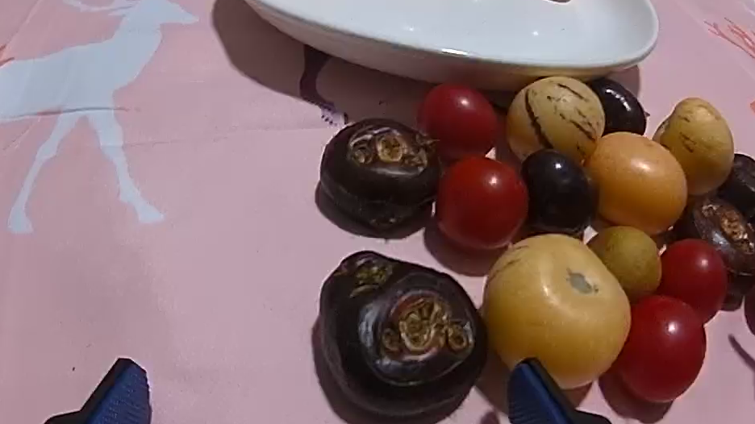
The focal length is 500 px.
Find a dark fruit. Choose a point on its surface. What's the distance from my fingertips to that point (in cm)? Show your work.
Where the fingertips would meet: pixel (325, 362), depth ≈ 13.1 cm
Dark fruit: pixel (403, 337), depth ≈ 11.9 cm
Forward = object depth - fingertip depth = 11.9 - 13.1 = -1.2 cm
Right of the fingertips ≈ 1.9 cm
Down from the fingertips ≈ -0.9 cm
Total distance = √(forward² + right² + down²) = √((-1.2)² + 1.9² + (-0.9)²) = 2.4 cm
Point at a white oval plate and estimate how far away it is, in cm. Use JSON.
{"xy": [479, 24], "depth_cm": 24.8}
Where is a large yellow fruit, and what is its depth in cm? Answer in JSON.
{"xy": [551, 301], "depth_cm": 11.4}
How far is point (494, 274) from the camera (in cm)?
12.6
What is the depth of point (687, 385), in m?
0.11
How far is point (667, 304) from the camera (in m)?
0.12
